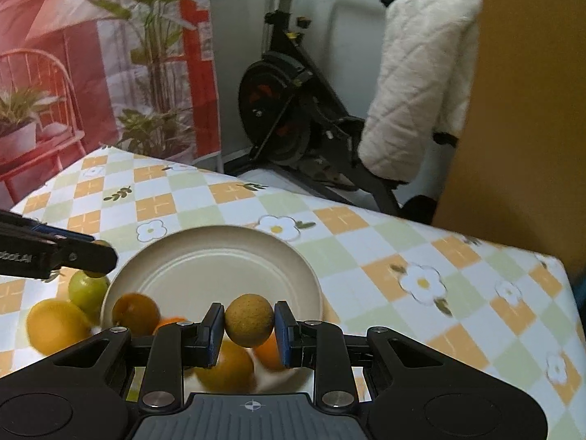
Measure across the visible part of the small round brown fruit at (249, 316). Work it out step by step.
True size ≈ 2.4 cm
Opposite edges: (249, 294), (249, 347)
Apparent size = 347 − 294 = 53 px
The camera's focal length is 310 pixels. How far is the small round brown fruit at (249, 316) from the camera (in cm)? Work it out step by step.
Distance = focal length × true size ÷ apparent size = 310 × 2.4 ÷ 53 = 14.0 cm
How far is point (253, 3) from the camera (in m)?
1.172
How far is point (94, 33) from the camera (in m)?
0.680
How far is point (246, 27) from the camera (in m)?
1.236
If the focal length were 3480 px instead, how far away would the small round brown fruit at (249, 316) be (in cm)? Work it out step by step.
Distance = focal length × true size ÷ apparent size = 3480 × 2.4 ÷ 53 = 157.6 cm
